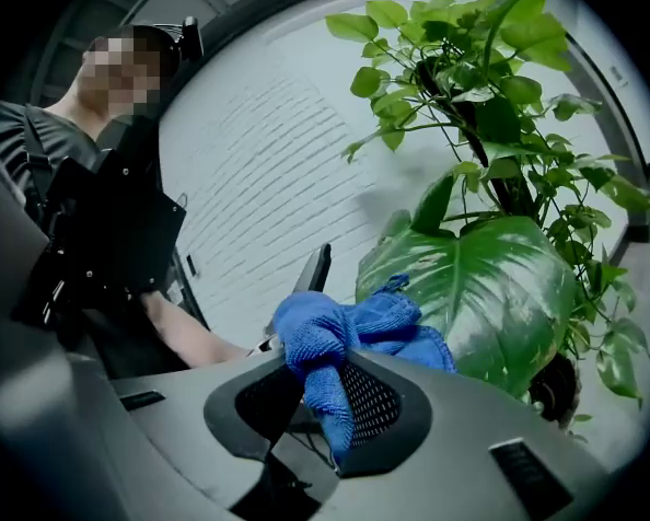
(1) Work out whether point x=296, y=118 or point x=234, y=249 is the more distant one. Use a full sentence.
Solution: Out of point x=296, y=118 and point x=234, y=249, the one further from the camera is point x=234, y=249.
(2) Work out whether point x=245, y=305 or point x=277, y=138 is the more distant one. Use a full sentence.
Solution: Out of point x=245, y=305 and point x=277, y=138, the one further from the camera is point x=245, y=305.
(3) What is the depth value of point x=289, y=239? Use a full sentence.
Solution: Point x=289, y=239 sits 0.795 meters from the camera.
(4) distance from point x=277, y=138 to point x=234, y=249? Use a full sentence.
Solution: The vector from point x=277, y=138 to point x=234, y=249 has a length of 0.659 meters.
(5) What is the Euclidean distance between point x=263, y=209 and point x=289, y=239? Use a full sentence.
Solution: The Euclidean distance from point x=263, y=209 to point x=289, y=239 measures 0.220 meters.
